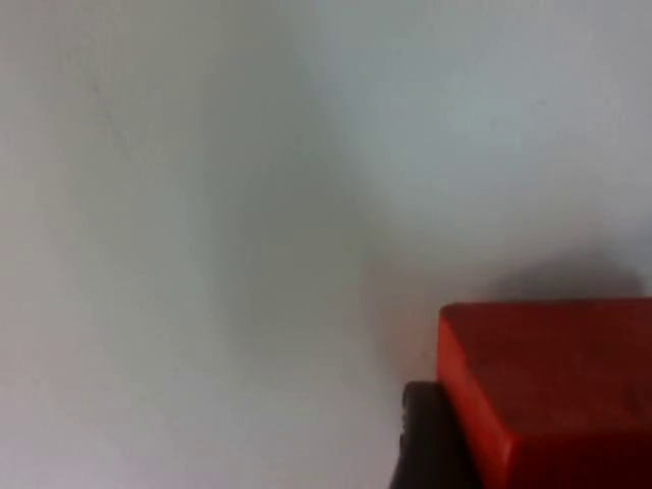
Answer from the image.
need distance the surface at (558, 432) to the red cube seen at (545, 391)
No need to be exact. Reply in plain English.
About 9 millimeters.
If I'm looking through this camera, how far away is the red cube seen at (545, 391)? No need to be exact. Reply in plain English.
85 millimeters, roughly.
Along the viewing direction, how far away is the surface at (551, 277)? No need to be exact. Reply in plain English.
The camera is 119 millimeters from the surface at (551, 277).
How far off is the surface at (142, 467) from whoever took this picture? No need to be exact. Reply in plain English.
It's 119 millimeters away.
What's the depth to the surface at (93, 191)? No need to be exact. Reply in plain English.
The surface at (93, 191) sits about 106 millimeters away.
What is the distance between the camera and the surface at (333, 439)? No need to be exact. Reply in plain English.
Around 122 millimeters.
